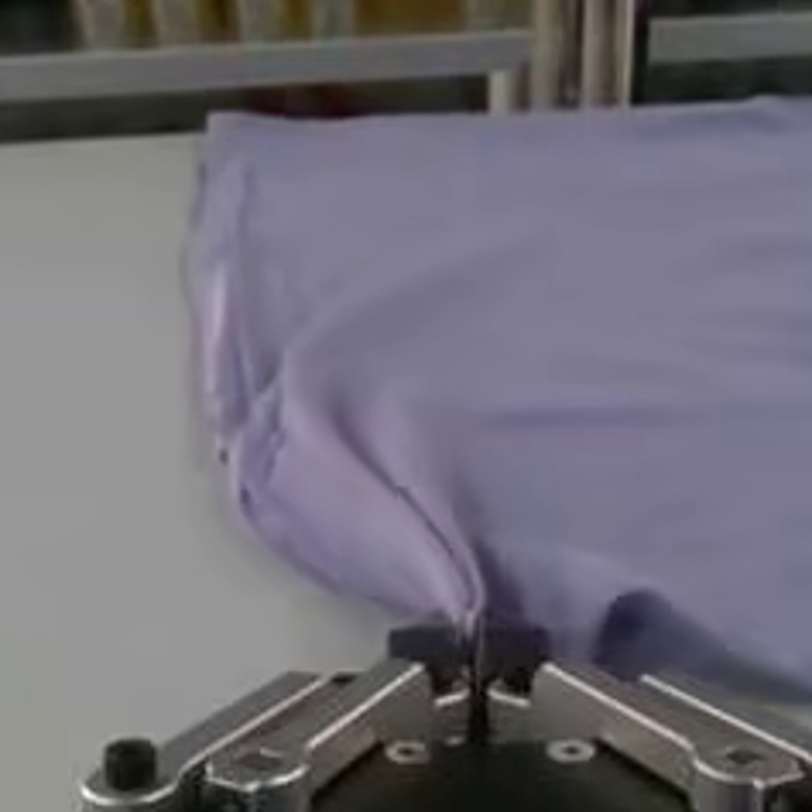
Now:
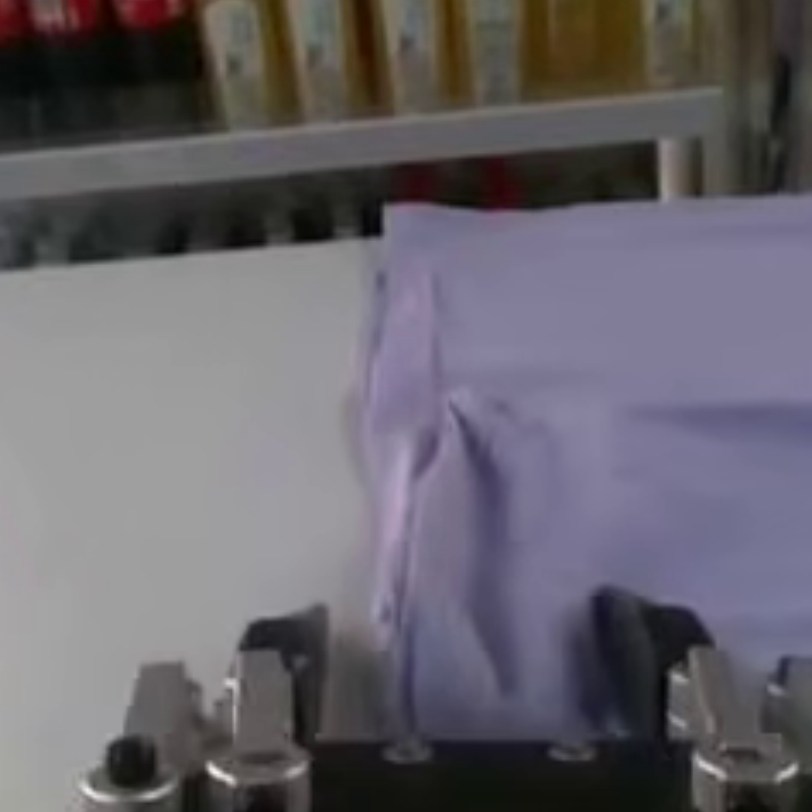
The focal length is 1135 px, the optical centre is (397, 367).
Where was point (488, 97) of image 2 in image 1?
[325, 30]
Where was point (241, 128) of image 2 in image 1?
[99, 49]
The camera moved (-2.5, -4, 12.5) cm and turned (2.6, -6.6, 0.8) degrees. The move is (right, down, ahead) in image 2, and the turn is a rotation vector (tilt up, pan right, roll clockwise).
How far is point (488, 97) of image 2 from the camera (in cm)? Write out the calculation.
In image 1: (325, 30)
Lens distortion: small
Corrected for the turn = (325, 30) rotated by (-2.6, 6.6, -0.8) degrees = (452, 86)
Disparity in x = 452 - 488 = -36 px
Pixels from centre = 452 - 397 = 55 px
Depth = (focal length × move right - pixels from centre × move ahead) / disparity = (1135 × (-2.5) - 55 × 12.5) / (-36) = (-2837.5 - 687.5) / (-36) = -3525 / (-36) = 97.9 cm
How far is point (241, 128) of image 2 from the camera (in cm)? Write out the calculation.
In image 1: (99, 49)
Lens distortion: small
Corrected for the turn = (99, 49) rotated by (-2.6, 6.6, -0.8) degrees = (234, 114)
Disparity in y = 114 - 128 = -14 px
Pixels from centre = 114 - 367 = -253 px
Depth = (focal length × move down - pixels from centre × move ahead) / disparity = (1135 × (-4) - (-253) × 12.5) / (-14) = (-4540 - (-3162.5)) / (-14) = -1377.5 / (-14) = 98.4 cm
